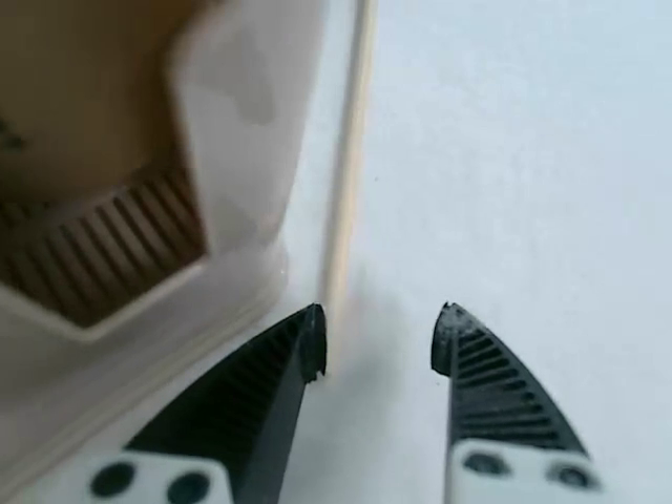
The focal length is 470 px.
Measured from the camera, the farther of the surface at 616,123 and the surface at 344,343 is the surface at 616,123.
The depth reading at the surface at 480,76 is 8.0 in.
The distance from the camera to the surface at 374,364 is 5.7 in.
